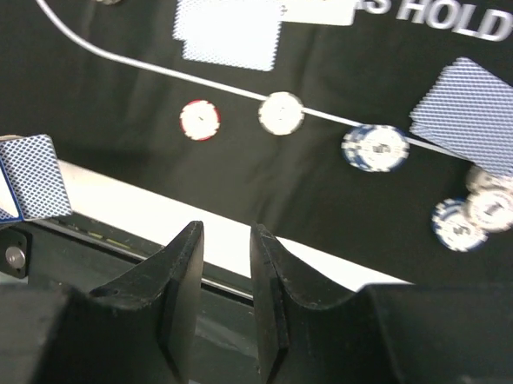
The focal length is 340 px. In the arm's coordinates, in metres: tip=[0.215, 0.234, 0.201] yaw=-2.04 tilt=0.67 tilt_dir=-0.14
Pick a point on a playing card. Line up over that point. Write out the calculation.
Playing card: pixel (313, 1)
Spot straight below the gripper: (278, 159)
Gap right in the picture ≈ 0.025 m
Gap up in the picture ≈ 0.141 m
Picture right, in the arm's axes = (cos(yaw), sin(yaw)) = (cos(-2.04), sin(-2.04)) = (-0.452, -0.892)
Picture up, in the arm's axes = (-sin(yaw), cos(yaw)) = (0.892, -0.452)
Move = gap right × picture right + gap up × picture up = 0.025 × (-0.452, -0.892) + 0.141 × (0.892, -0.452) = (0.114, -0.086) m
Target = tip + move = (0.215, 0.234) + (0.114, -0.086) = (0.329, 0.148) m
Distance to move = √(0.114² + (-0.086)²) = 0.143 m
Lined up before moving (within 0.02 m)? 0.143 ≥ 0.02, so no
